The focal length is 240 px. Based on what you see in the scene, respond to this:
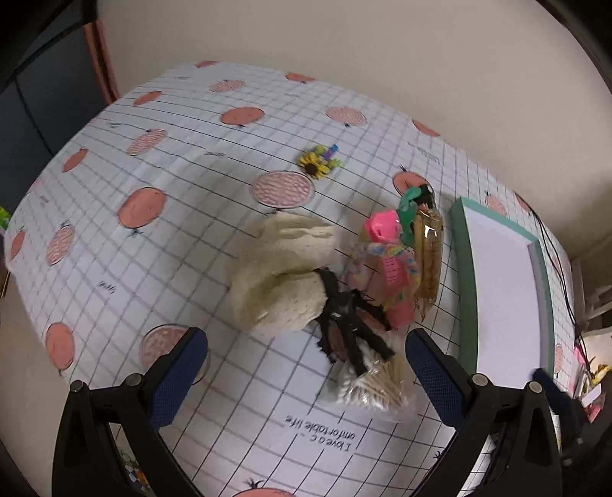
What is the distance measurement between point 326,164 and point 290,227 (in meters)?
0.10

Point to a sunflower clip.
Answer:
(318, 163)

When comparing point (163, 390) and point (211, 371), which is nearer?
point (163, 390)

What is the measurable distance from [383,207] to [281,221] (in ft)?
0.43

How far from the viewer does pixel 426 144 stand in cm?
35.9

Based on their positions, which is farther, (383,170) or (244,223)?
(383,170)

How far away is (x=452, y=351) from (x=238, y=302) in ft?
0.77

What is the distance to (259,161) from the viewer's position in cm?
28.6

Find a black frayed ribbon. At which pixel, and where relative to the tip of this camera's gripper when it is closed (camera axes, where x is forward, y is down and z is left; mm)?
(344,325), offset (54, 16, -33)

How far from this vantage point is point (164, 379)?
0.213 ft

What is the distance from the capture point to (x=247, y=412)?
177 mm

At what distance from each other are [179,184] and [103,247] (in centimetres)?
13.1

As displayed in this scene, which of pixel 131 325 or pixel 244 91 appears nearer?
pixel 131 325

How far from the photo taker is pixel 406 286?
0.19 m

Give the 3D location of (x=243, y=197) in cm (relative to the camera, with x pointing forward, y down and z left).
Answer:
(26.0, -7.6, 7.1)

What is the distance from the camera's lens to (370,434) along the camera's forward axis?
0.584 ft

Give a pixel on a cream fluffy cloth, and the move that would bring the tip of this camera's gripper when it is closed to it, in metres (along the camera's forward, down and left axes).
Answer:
(279,275), offset (0.065, -0.024, 0.021)

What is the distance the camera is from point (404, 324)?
0.652ft

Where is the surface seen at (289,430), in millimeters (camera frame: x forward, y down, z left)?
(174, 152, 14)

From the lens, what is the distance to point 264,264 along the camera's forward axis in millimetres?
198
